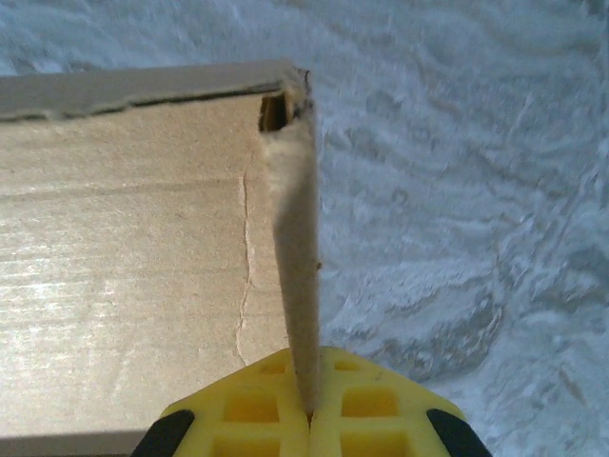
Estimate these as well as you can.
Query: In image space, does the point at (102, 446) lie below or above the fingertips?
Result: below
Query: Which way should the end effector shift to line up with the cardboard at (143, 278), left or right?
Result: left
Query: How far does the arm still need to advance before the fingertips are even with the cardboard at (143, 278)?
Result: 2.7 in
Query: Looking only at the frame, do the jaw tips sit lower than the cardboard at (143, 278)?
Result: yes
